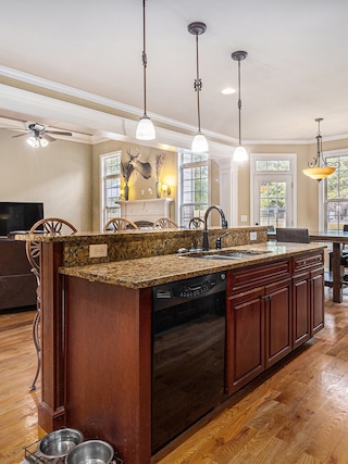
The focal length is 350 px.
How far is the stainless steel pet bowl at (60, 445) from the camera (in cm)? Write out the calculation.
Edges: (36, 452), (82, 435)
True span: about 24.0 cm
Apparent span = sqrt((82 - 36)^2 + (452 - 435)^2) = 49 px
Depth = focal length * true span / apparent span = 350 * 24.0 / 49 = 171.4 cm
